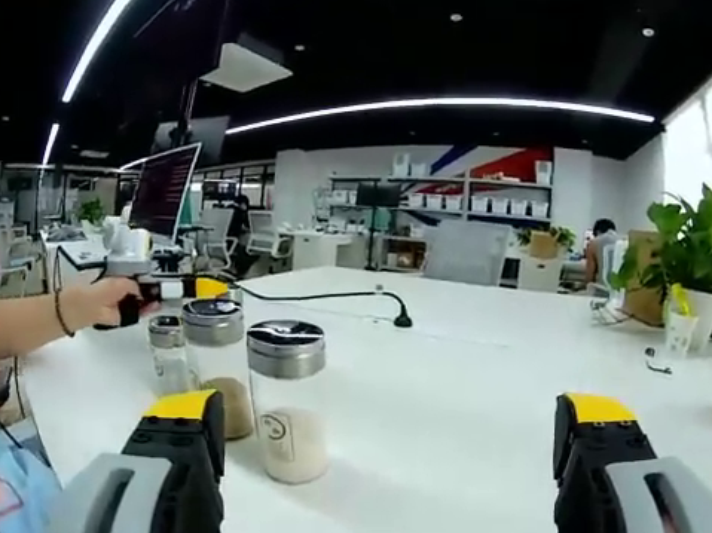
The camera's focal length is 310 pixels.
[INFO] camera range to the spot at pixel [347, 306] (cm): 72.5
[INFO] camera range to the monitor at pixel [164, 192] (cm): 67.1
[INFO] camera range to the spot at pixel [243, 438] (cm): 24.2
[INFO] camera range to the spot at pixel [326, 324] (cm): 59.2
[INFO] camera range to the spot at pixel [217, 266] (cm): 280.1
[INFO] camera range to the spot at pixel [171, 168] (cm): 67.3
